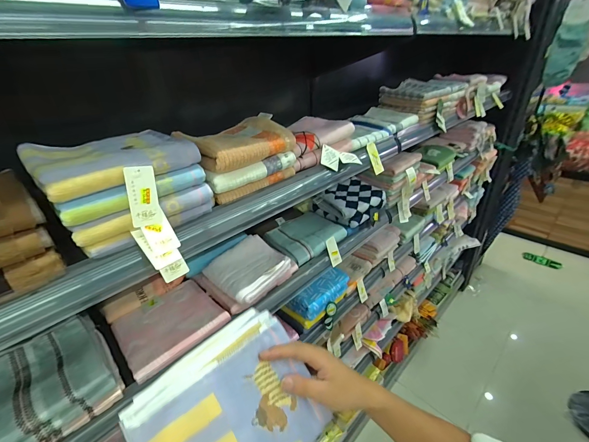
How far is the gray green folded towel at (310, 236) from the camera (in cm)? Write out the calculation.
Endpoints: (263, 237), (347, 232)
Real span ≈ 23.7 cm
Apparent span = √((347 - 263)² + (237 - 232)²) = 84 px
Focal length ≈ 280 px
Depth = focal length × real span / apparent span = 280 × 23.7 / 84 = 79.0 cm
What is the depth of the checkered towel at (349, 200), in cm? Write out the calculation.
Endpoints: (318, 194), (371, 218)
Real span ≈ 18.0 cm
Apparent span = √((371 - 318)² + (218 - 194)²) = 58 px
Depth = focal length × real span / apparent span = 280 × 18.0 / 58 = 86.9 cm
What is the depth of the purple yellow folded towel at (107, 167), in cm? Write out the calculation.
Endpoints: (27, 172), (200, 153)
Real span ≈ 25.4 cm
Apparent span = √((200 - 27)² + (172 - 153)²) = 174 px
Depth = focal length × real span / apparent span = 280 × 25.4 / 174 = 40.9 cm
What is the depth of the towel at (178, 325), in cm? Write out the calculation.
Endpoints: (133, 378), (229, 313)
Real span ≈ 23.5 cm
Apparent span = √((229 - 133)² + (378 - 313)²) = 116 px
Depth = focal length × real span / apparent span = 280 × 23.5 / 116 = 56.7 cm
